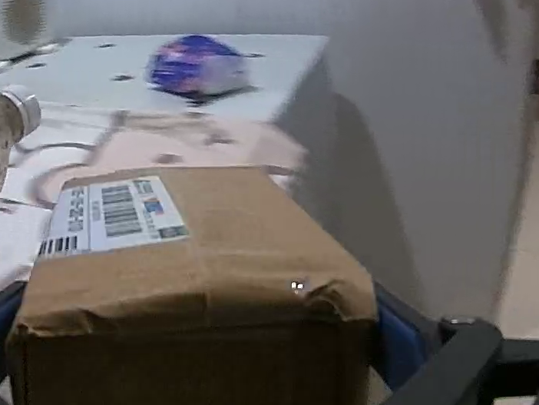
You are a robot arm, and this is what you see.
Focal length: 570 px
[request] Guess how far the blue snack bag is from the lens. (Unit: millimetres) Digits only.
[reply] 750
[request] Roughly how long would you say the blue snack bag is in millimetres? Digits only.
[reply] 139
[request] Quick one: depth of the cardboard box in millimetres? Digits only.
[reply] 101
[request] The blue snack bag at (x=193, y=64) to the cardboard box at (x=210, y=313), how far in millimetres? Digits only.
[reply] 664
